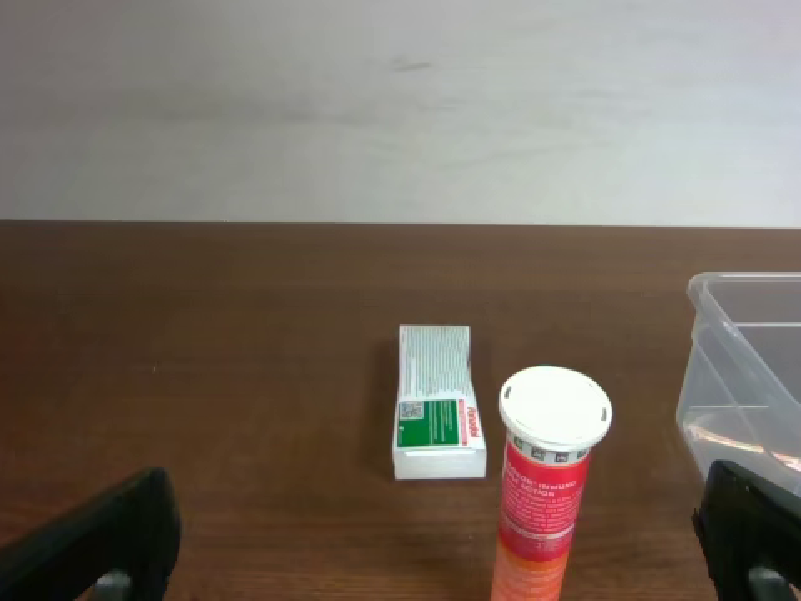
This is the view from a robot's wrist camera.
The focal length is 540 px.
Q1. How big is the gap between the gripper tips and the white cap? Measure in centimetres. Leave out the unit.
A1. 7.5

